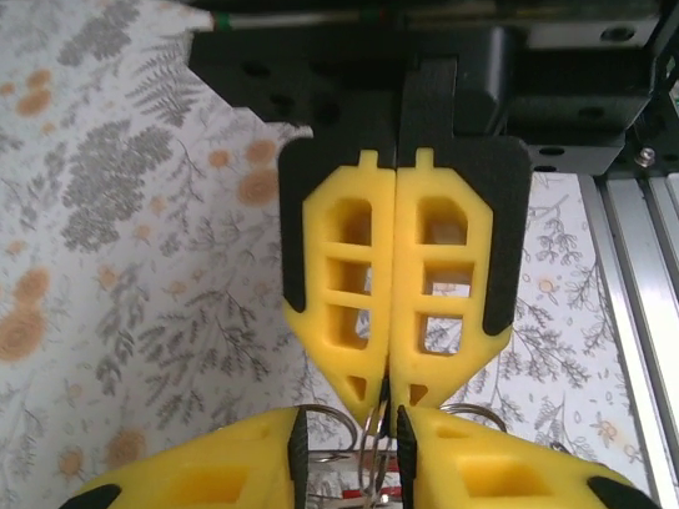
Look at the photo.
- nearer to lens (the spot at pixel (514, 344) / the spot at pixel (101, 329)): The spot at pixel (514, 344).
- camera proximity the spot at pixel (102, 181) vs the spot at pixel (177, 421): The spot at pixel (177, 421).
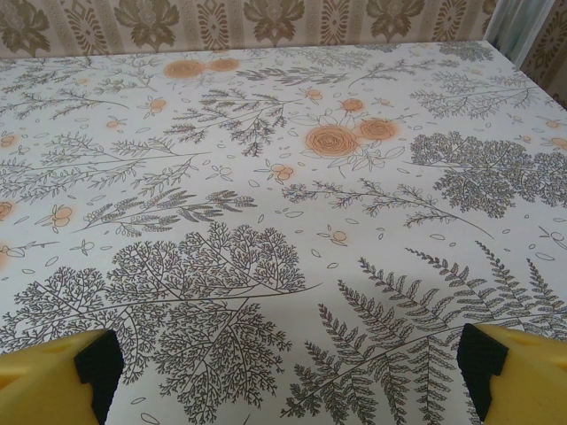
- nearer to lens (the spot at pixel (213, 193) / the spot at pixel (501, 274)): The spot at pixel (501, 274).
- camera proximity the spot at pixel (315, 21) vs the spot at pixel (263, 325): The spot at pixel (263, 325).
